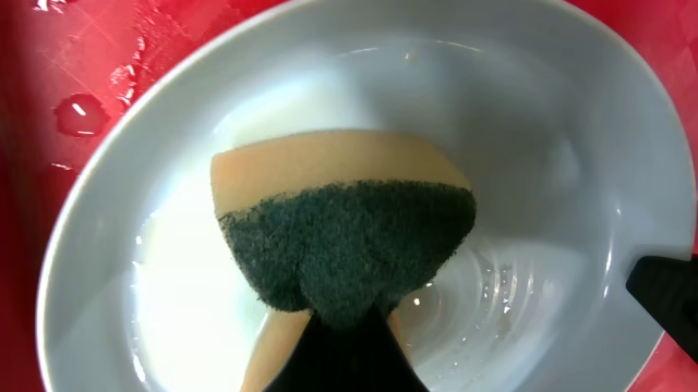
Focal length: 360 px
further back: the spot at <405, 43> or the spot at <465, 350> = the spot at <465, 350>
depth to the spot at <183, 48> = 8.2 centimeters
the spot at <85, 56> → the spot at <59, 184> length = 3.2 centimeters
